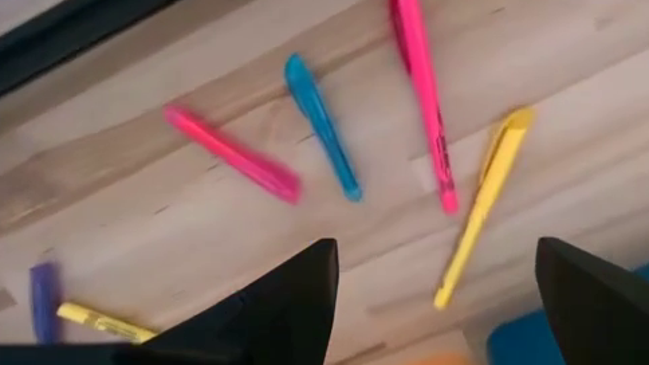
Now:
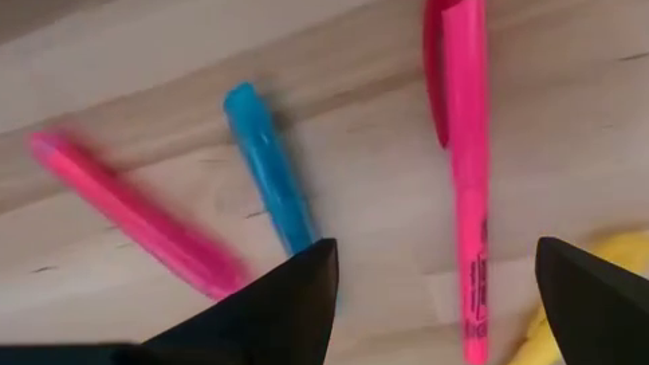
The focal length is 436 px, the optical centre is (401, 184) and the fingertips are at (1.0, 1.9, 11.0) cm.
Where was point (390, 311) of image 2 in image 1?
[392, 191]
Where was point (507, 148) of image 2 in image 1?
[444, 70]
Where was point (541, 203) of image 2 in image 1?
[468, 99]
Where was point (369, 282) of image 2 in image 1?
[377, 172]
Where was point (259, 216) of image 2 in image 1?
[308, 139]
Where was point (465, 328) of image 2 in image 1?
[441, 186]
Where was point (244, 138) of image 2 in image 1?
[297, 90]
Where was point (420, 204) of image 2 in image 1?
[400, 114]
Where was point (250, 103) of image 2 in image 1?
[299, 67]
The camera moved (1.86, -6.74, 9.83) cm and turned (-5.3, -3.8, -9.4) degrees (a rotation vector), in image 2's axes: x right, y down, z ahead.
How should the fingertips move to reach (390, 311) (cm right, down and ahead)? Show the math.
In image 1: (392, 191)
Lens distortion: small
Corrected for the turn = (392, 191) rotated by (5.3, 3.8, 9.4) degrees = (423, 152)
Parallax in y = 152 - 311 = -159 px
Pixels from centre = 152 - 184 = -32 px
Depth = (focal length * move down - pixels from centre * move ahead) / parallax = (436 * (-6.74) - (-32) * 9.83) / (-159) = (-2938.64 - (-314.56)) / (-159) = -2624.08 / (-159) = 16.5 cm
Right of the camera = (x - centre x) * depth / focal length = (390 - 401) * 16.5 / 436 = -0.4 cm
Down from the camera = (y - centre y) * depth / focal length = (311 - 184) * 16.5 / 436 = 4.8 cm
From the fingertips = (right, down, depth) - fingertips = (-0.4, 4.8, 16.5) - (1.0, 1.9, 11.0) = (-1.4, 2.9, 5.5) cm
Is that point where the fingertips would close? no
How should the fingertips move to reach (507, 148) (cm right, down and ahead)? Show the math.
In image 1: (444, 70)
Lens distortion: small
Corrected for the turn = (444, 70) rotated by (5.3, 3.8, 9.4) degrees = (497, 36)
Parallax in y = 36 - 148 = -112 px
Pixels from centre = 36 - 184 = -148 px
Depth = (focal length * move down - pixels from centre * move ahead) / parallax = (436 * (-6.74) - (-148) * 9.83) / (-112) = (-2938.64 - (-1454.84)) / (-112) = -1483.8 / (-112) = 13.2 cm
Right of the camera = (x - centre x) * depth / focal length = (507 - 401) * 13.2 / 436 = 3.2 cm
Down from the camera = (y - centre y) * depth / focal length = (148 - 184) * 13.2 / 436 = -1.1 cm
From the fingertips = (right, down, depth) - fingertips = (3.2, -1.1, 13.2) - (1.0, 1.9, 11.0) = (2.2, -3.0, 2.2) cm
Is that point where the fingertips would close? no
